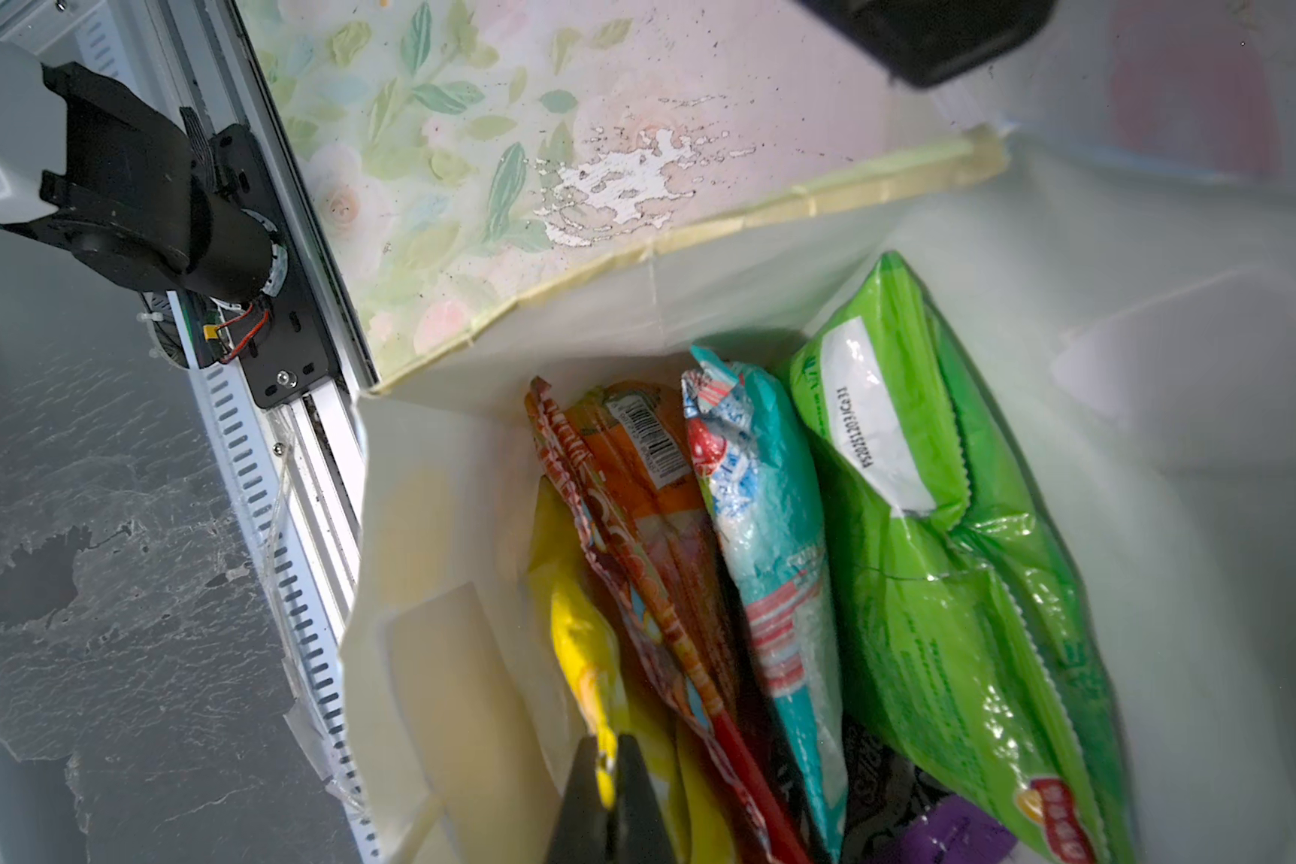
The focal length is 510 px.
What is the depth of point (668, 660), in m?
0.138
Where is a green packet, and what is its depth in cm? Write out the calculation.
Pixel: (976, 681)
Edges: (857, 291), (1019, 839)
Apparent size = sqrt((1019 - 857)^2 + (839 - 291)^2) = 571 px
Real size: about 14.9 cm
Distance from the camera = focal length * real size / apparent size = 510 * 14.9 / 571 = 13.3 cm
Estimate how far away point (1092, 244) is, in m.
0.087
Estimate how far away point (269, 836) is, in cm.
37.9
